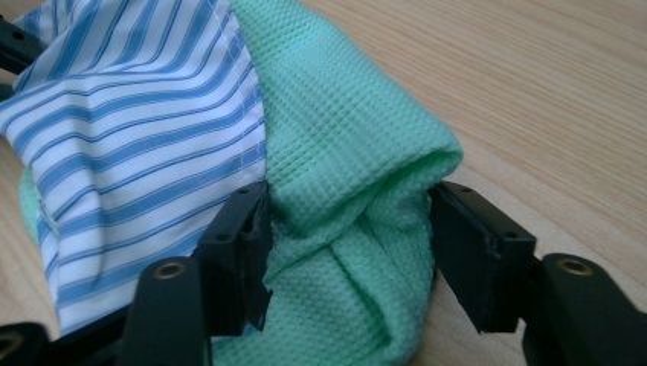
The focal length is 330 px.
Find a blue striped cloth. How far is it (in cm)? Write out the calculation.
Position in the image: (133, 127)
Opposite edges: (32, 174), (261, 106)
Apparent size = sqrt((261 - 32)**2 + (174 - 106)**2) = 239 px
Physical size ~ 6.4 cm
Depth = focal length * physical size / apparent size = 330 * 6.4 / 239 = 8.8 cm
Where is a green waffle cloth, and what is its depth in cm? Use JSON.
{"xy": [360, 148], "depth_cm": 8.5}
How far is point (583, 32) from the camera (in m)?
0.148
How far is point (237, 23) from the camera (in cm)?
10.9
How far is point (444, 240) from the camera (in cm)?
8.2
